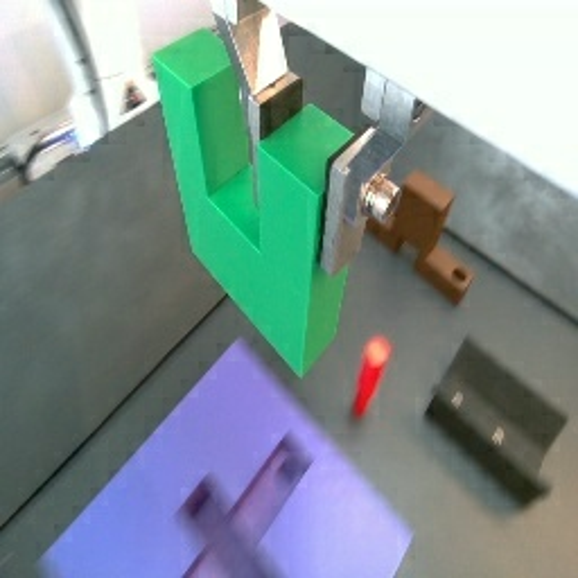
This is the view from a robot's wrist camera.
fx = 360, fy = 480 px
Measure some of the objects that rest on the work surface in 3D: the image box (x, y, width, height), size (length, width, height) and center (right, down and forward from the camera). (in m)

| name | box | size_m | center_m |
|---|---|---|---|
| red peg | [352, 336, 41, 82] | [0.025, 0.023, 0.101] | [0.087, 0.078, 0.389] |
| black plastic bracket | [424, 339, 143, 164] | [0.118, 0.091, 0.049] | [0.233, 0.109, 0.402] |
| brown plastic block | [415, 246, 59, 59] | [0.071, 0.039, 0.030] | [0.221, -0.014, 0.511] |

